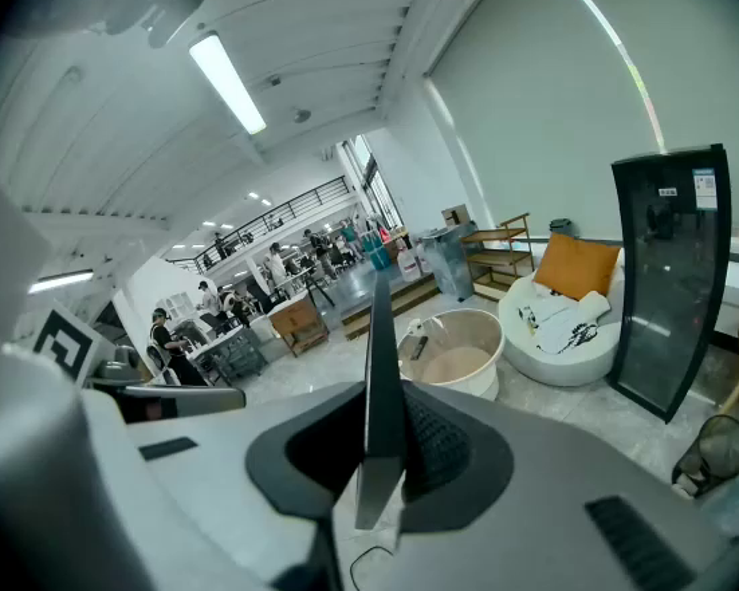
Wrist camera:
> Tell me the distance from the camera to pixel [263, 142].
about 217 centimetres
> Find the distance between pixel [445, 365] and the camera.
about 121 centimetres
> Checking: how far is pixel [293, 136] from pixel [565, 308]?
about 361 centimetres
> From where this photo was taken, how far away is pixel [404, 357]?
about 118 centimetres
> Estimate the distance that separates pixel [445, 365] and pixel [404, 357].
about 29 centimetres
> Distance, pixel [428, 251] to pixel [403, 109]?
about 192 centimetres
